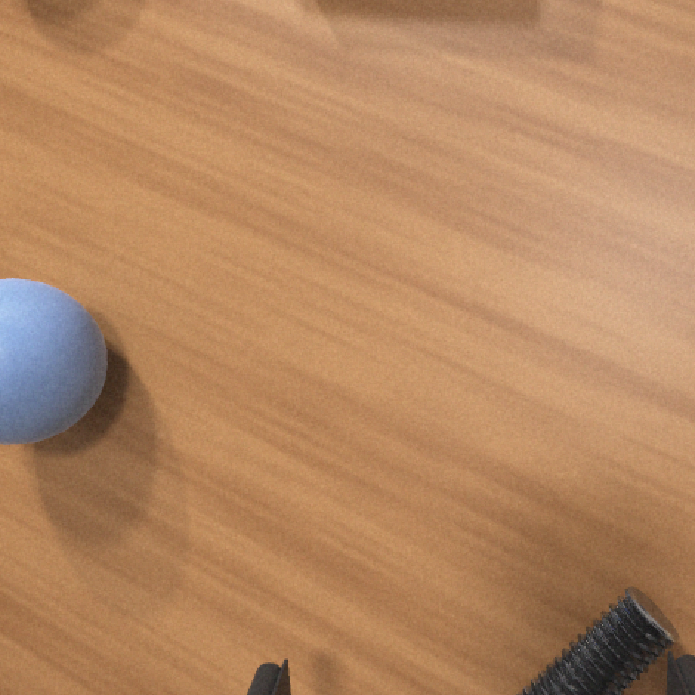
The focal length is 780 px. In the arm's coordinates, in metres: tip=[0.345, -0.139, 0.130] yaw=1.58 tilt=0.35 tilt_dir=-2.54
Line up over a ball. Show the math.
Ball: pixel (42, 361)
Going straight down, the gripper lands at: (502, 630)
Gap right in the image ≈ -0.104 m
Gap up in the image ≈ 0.070 m
Image right, in the arm's axes = (cos(yaw), sin(yaw)) = (cos(1.58), sin(1.58)) = (-0.009, 1.000)
Image up, in the arm's axes = (-sin(yaw), cos(yaw)) = (-1.000, -0.009)
Move = gap right × image right + gap up × image up = -0.104 × (-0.009, 1.000) + 0.070 × (-1.000, -0.009) = (-0.069, -0.105) m
Goal = tip + move = (0.345, -0.139) + (-0.069, -0.105) = (0.276, -0.244) m
Length of the move = √((-0.069)² + (-0.105)²) = 0.126 m
Lined up to begin with (within 0.02 m)? 0.126 ≥ 0.02, so no
